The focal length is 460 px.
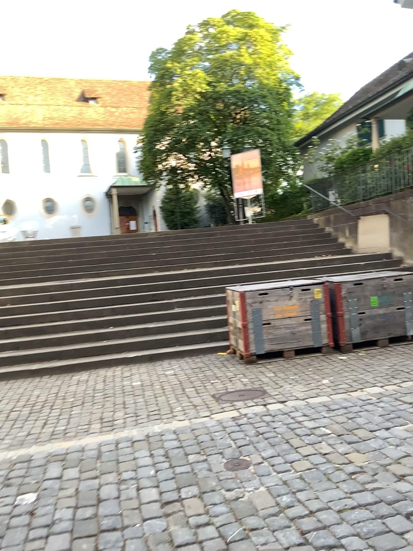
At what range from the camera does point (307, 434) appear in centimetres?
349

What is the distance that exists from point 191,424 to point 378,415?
5.13 feet

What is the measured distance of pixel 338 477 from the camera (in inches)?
109

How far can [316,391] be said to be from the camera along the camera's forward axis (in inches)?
178

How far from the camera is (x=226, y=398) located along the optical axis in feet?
15.1

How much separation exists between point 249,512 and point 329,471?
0.65 metres

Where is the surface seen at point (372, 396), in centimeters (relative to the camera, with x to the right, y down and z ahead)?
(153, 116, 421)

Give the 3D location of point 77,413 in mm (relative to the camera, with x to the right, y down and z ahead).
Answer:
(-1273, 1427, 4543)

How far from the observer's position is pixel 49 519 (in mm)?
2619

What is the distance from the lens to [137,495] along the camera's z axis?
2811 millimetres

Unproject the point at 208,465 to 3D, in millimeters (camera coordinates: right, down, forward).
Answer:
(21, 1343, 3145)

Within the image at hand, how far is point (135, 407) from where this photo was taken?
4582 millimetres

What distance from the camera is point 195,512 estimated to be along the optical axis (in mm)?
2564

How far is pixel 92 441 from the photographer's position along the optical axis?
381 centimetres
